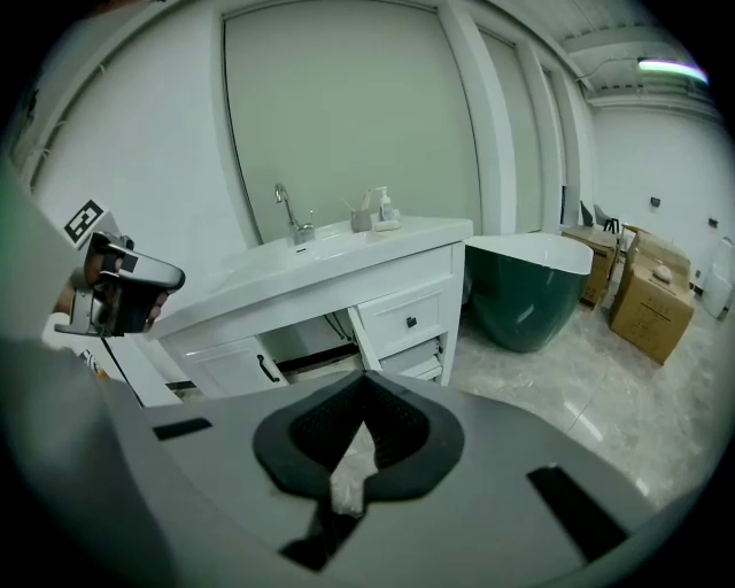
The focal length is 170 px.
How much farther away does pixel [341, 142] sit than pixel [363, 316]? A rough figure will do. By about 311 mm.
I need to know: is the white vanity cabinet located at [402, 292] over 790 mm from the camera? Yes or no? No
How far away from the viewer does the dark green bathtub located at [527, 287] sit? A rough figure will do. 525 mm.
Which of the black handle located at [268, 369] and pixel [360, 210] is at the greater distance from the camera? Farther: pixel [360, 210]
